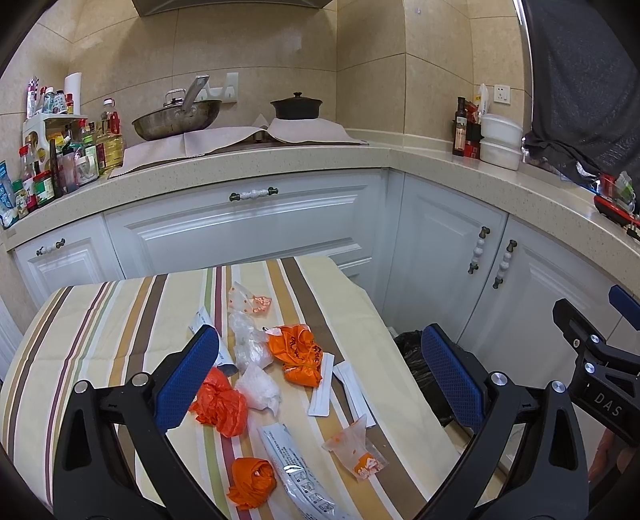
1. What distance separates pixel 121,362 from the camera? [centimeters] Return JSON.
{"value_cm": 25.4}
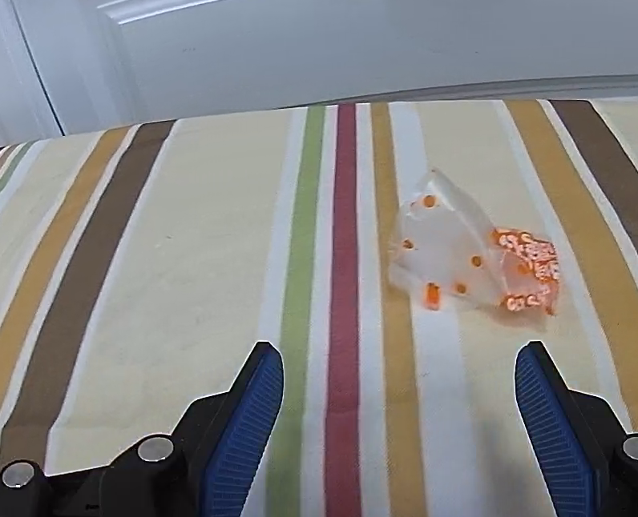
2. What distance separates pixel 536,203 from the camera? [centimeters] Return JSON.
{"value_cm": 22.5}
